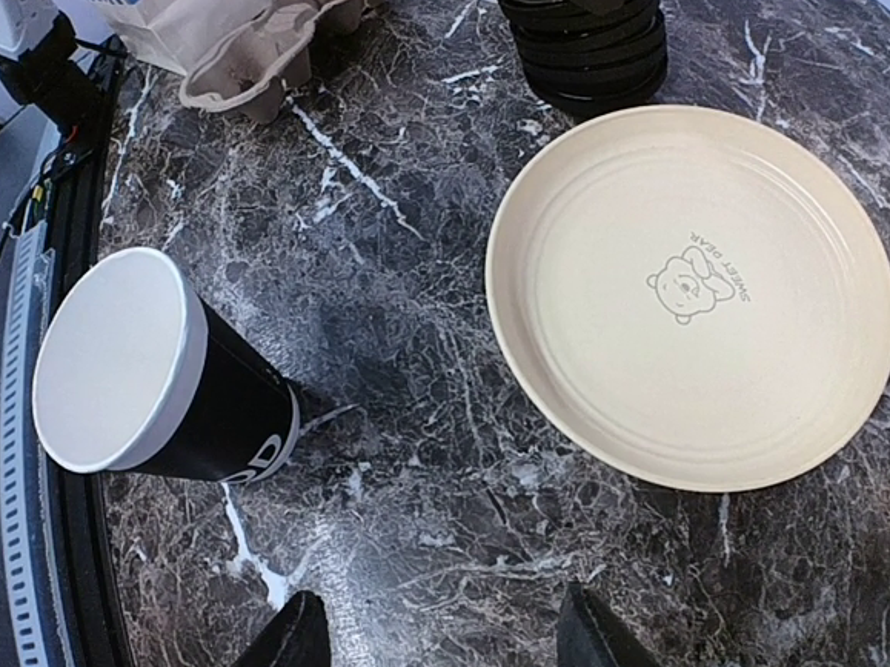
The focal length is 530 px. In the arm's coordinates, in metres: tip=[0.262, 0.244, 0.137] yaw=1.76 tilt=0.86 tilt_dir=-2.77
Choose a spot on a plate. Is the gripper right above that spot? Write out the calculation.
Plate: pixel (694, 295)
Spot straight below the gripper: (506, 584)
Gap right in the image ~ 0.095 m
Gap up in the image ~ 0.124 m
Image right, in the arm's axes = (cos(yaw), sin(yaw)) = (cos(1.76), sin(1.76)) = (-0.188, 0.982)
Image up, in the arm's axes = (-sin(yaw), cos(yaw)) = (-0.982, -0.188)
Move = gap right * image right + gap up * image up = 0.095 * (-0.188, 0.982) + 0.124 * (-0.982, -0.188) = (-0.140, 0.070) m
New position = tip + move = (0.262, 0.244) + (-0.140, 0.070) = (0.122, 0.314) m
Distance to move = sqrt((-0.140)**2 + 0.070**2) = 0.157 m
Lined up (within 0.02 m)? 0.157 >= 0.02, so no
